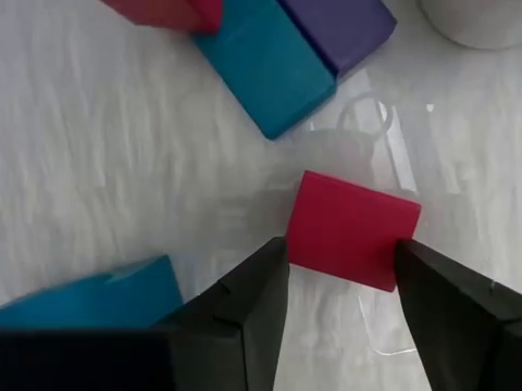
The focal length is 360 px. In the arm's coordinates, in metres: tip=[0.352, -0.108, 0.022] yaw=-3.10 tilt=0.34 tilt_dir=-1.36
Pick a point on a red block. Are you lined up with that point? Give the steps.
Red block: at (351, 229)
Where the gripper would land: (337, 255)
Gap right in the image: about 0.004 m
Gap up in the image: about 0.008 m
Image right, in the arm's axes = (cos(yaw), sin(yaw)) = (cos(-3.10), sin(-3.10)) = (-0.999, -0.042)
Image up, in the arm's axes = (-sin(yaw), cos(yaw)) = (0.042, -0.999)
Move = gap right * image right + gap up * image up = 0.004 * (-0.999, -0.042) + 0.008 * (0.042, -0.999) = (-0.004, -0.008) m
New position = tip + move = (0.352, -0.108) + (-0.004, -0.008) = (0.348, -0.116) m
Length of the move = sqrt((-0.004)^2 + (-0.008)^2) = 0.009 m
Lined up (within 0.02 m)? 0.009 < 0.02, so yes
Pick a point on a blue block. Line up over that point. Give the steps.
Blue block: at (266, 65)
Where the gripper would land: (337, 255)
Gap right in the image: about -0.023 m
Gap up in the image: about 0.060 m
Image right, in the arm's axes = (cos(yaw), sin(yaw)) = (cos(-3.10), sin(-3.10)) = (-0.999, -0.042)
Image up, in the arm's axes = (-sin(yaw), cos(yaw)) = (0.042, -0.999)
Move = gap right * image right + gap up * image up = -0.023 * (-0.999, -0.042) + 0.060 * (0.042, -0.999) = (0.025, -0.059) m
New position = tip + move = (0.352, -0.108) + (0.025, -0.059) = (0.377, -0.167) m
Length of the move = sqrt(0.025^2 + (-0.059)^2) = 0.064 m
Lined up to begin with (within 0.02 m)? 0.064 >= 0.02, so no
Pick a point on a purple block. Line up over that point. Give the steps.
Purple block: at (337, 24)
Where the gripper would land: (337, 255)
Gap right in the image: about 0.000 m
Gap up in the image: about 0.073 m
Image right, in the arm's axes = (cos(yaw), sin(yaw)) = (cos(-3.10), sin(-3.10)) = (-0.999, -0.042)
Image up, in the arm's axes = (-sin(yaw), cos(yaw)) = (0.042, -0.999)
Move = gap right * image right + gap up * image up = 0.000 * (-0.999, -0.042) + 0.073 * (0.042, -0.999) = (0.003, -0.073) m
New position = tip + move = (0.352, -0.108) + (0.003, -0.073) = (0.355, -0.181) m
Length of the move = sqrt(0.003^2 + (-0.073)^2) = 0.073 m
Lined up to begin with (within 0.02 m)? 0.073 >= 0.02, so no
